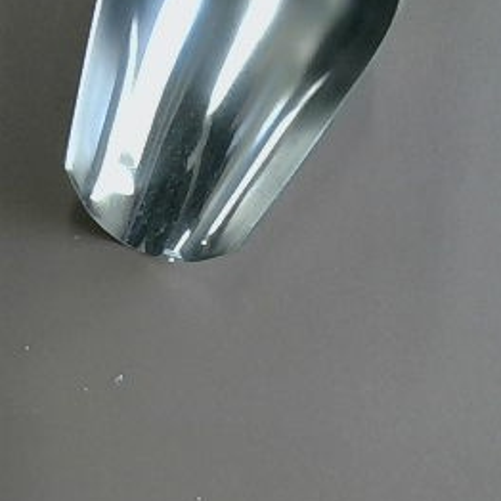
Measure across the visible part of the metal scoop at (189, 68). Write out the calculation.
Real size ≈ 8.9 cm
Opposite edges: (87, 47), (343, 100)
Size in pixels = √((343 - 87)² + (100 - 47)²) = 261 px
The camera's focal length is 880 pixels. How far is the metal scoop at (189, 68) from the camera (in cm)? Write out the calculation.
Distance from the camera = focal length · real size / size in pixels = 880 · 8.9 / 261 = 30.0 cm
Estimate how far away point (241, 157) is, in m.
0.306
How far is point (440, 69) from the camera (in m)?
0.332
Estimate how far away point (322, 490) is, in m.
0.329
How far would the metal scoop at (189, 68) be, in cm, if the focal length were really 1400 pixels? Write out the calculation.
Distance from the camera = focal length · real size / size in pixels = 1400 · 8.9 / 261 = 47.7 cm
